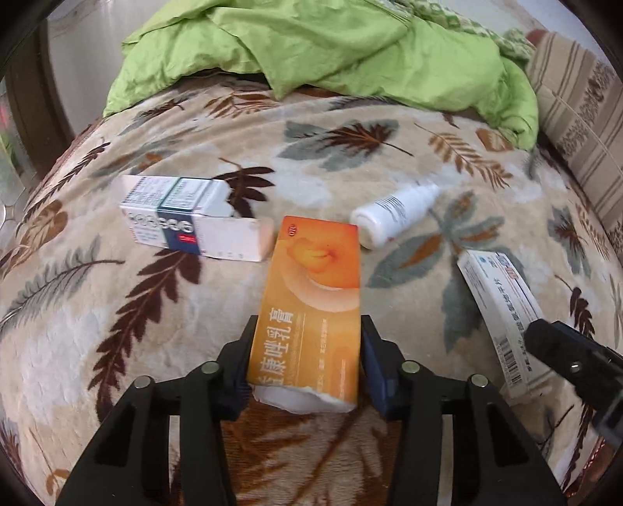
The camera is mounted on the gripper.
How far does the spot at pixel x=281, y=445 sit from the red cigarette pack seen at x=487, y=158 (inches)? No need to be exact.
No red cigarette pack in this image.
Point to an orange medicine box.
x=312, y=308
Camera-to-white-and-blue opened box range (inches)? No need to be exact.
Around 5 inches.
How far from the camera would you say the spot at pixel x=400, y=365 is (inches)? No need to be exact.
Around 3 inches.
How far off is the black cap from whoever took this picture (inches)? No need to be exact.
Black cap not visible.
